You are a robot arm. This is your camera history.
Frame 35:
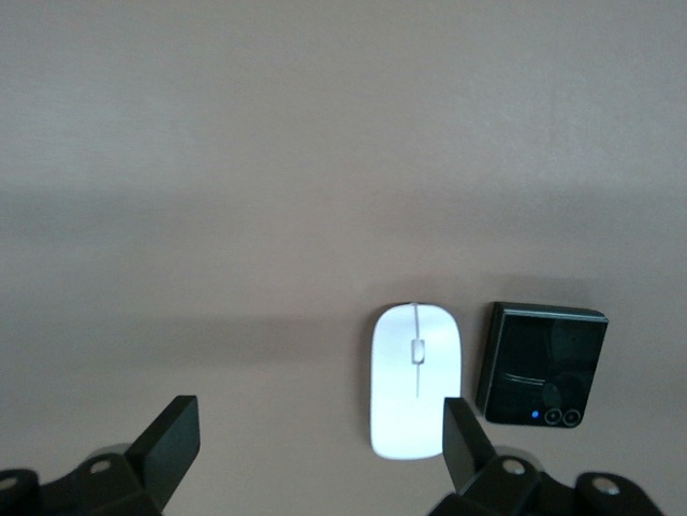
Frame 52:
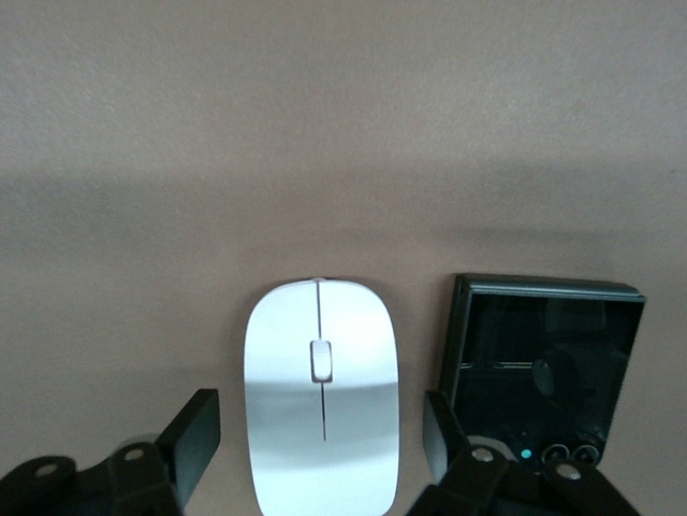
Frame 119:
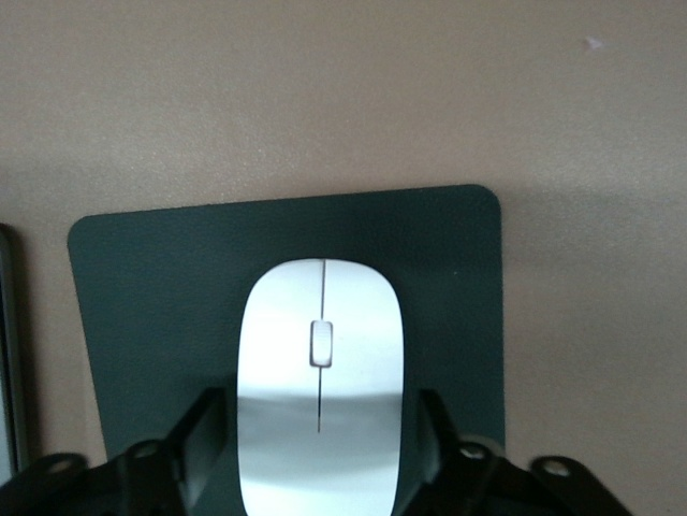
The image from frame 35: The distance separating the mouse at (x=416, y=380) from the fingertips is 115 millimeters.
